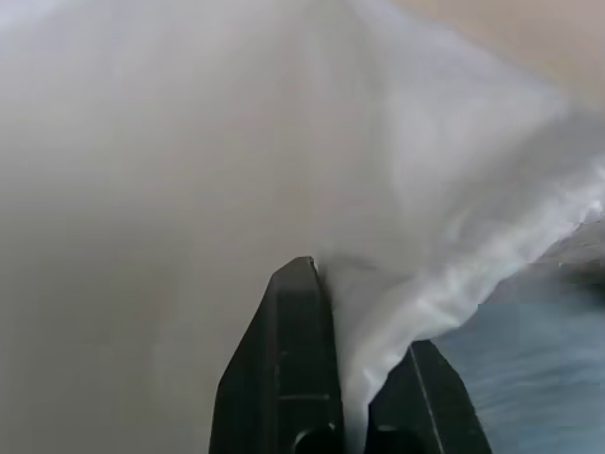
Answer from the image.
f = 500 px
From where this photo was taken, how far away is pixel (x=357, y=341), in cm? 6.6 centimeters.
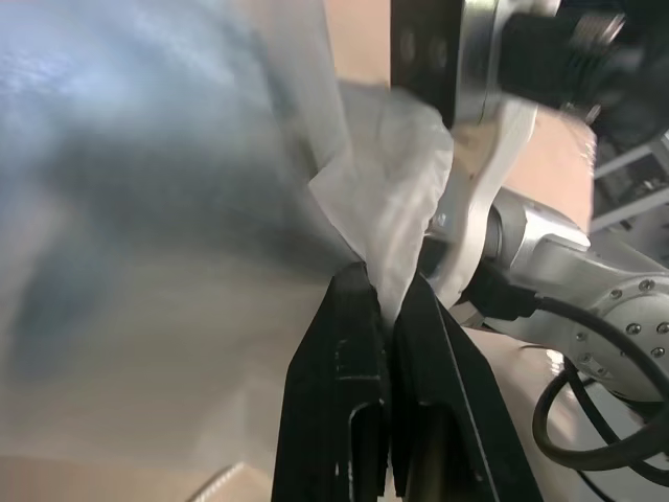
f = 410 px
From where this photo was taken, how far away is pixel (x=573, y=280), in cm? 16.7 centimeters.
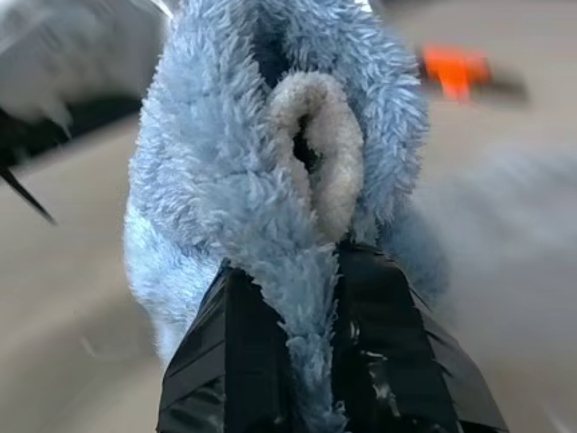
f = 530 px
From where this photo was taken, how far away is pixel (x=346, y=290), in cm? 6.8 centimeters.
